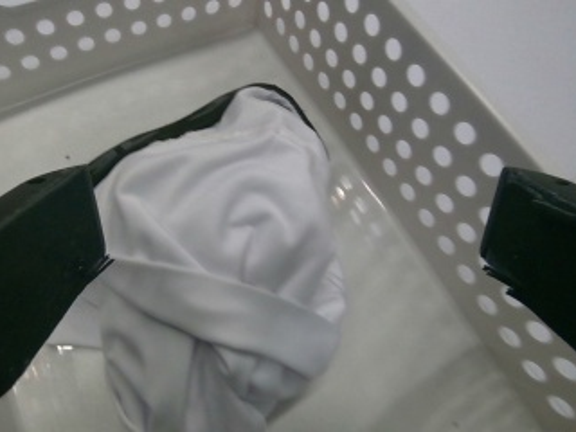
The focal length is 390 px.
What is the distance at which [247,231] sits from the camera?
12.4 centimetres

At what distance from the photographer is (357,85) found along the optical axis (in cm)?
19.0

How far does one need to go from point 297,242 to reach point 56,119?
16.3 cm

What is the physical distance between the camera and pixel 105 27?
0.199 m

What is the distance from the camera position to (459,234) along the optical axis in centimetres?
17.1

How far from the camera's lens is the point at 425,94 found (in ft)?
0.512

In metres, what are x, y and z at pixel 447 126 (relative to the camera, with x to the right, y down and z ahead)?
(0.061, -0.034, 0.153)

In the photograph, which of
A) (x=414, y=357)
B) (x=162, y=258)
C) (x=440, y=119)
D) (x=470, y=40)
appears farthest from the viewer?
(x=470, y=40)

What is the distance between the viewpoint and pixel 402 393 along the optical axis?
175 mm

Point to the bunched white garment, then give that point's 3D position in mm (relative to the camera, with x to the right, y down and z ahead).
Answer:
[229,261], at (-18, 14, 119)

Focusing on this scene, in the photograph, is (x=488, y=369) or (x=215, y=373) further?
(x=488, y=369)

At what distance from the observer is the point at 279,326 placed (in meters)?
0.121

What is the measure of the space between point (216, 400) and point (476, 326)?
0.414ft

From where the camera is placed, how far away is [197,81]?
227 mm

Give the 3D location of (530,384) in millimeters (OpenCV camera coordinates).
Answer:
(101, 71, 169)

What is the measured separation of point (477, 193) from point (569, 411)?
0.300 ft

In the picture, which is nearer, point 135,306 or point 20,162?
point 135,306

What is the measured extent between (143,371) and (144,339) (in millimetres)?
10
